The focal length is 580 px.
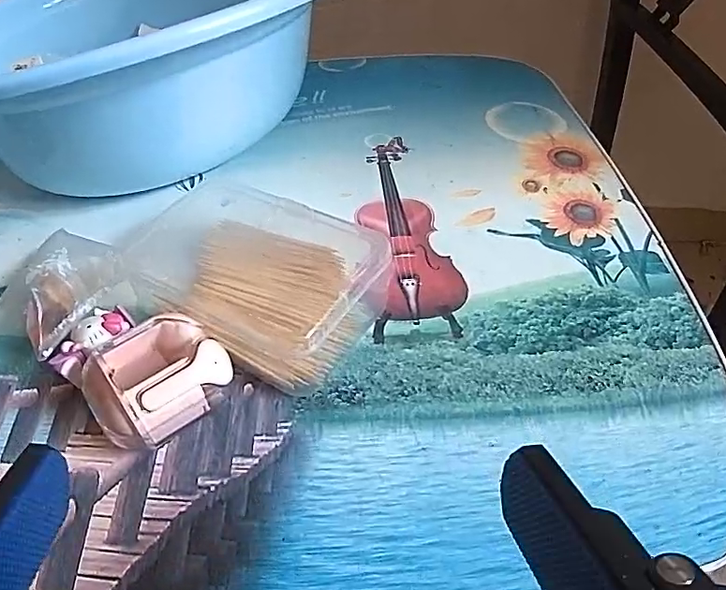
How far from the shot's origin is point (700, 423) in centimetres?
17.7

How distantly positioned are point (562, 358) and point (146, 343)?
0.481ft

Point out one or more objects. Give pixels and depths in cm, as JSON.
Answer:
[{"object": "pink case", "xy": [152, 388], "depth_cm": 16.4}, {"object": "basin", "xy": [134, 76], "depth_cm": 20.8}, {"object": "toothpick box", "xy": [274, 300], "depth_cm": 21.3}]

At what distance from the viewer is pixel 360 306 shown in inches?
8.62

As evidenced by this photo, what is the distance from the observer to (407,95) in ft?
1.137

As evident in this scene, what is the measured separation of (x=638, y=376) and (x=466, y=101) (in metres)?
0.210

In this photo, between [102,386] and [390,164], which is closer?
[102,386]

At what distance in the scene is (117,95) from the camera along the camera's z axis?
8.39 inches

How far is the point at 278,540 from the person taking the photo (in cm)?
15.7

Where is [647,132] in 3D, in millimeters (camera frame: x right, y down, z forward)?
(495, -271, 870)

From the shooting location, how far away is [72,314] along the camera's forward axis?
195mm

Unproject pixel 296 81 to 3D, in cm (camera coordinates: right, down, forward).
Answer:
(-3.4, -11.6, 29.4)

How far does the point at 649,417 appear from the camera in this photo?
181 mm

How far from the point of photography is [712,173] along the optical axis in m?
0.924

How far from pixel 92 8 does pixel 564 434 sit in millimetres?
406

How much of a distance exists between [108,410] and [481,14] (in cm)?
75.4

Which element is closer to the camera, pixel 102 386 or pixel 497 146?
pixel 102 386

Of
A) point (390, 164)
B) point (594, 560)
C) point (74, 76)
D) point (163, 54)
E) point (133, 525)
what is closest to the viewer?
point (594, 560)
